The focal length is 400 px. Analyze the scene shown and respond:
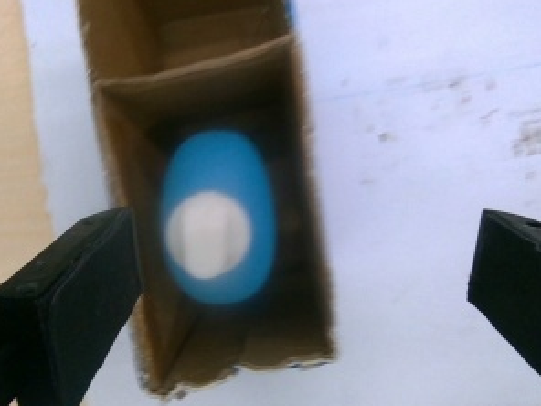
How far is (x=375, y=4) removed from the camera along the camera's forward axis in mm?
342

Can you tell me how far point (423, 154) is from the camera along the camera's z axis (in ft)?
1.134

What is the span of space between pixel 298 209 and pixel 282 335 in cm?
12.7

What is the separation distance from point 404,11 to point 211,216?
28.8cm

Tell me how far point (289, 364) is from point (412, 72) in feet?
0.886

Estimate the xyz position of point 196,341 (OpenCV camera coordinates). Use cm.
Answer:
(-4.5, 8.4, 23.9)

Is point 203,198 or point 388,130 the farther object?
point 388,130

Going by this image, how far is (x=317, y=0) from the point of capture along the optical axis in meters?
0.341

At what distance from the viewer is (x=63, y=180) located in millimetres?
343

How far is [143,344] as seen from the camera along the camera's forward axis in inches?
7.25

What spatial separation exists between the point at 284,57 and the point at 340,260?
8.00 inches

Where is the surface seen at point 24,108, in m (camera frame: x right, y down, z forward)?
(-0.221, -0.085, 0.348)

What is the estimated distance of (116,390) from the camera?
0.351 meters

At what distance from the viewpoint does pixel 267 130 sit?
0.328m

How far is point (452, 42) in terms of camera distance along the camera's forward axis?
34.3 centimetres

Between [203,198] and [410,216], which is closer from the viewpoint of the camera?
[203,198]

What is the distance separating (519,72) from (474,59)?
1.62 inches

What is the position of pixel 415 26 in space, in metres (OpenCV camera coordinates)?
(0.126, -0.153, 0.342)

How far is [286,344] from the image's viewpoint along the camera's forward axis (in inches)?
8.23

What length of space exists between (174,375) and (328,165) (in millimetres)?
213
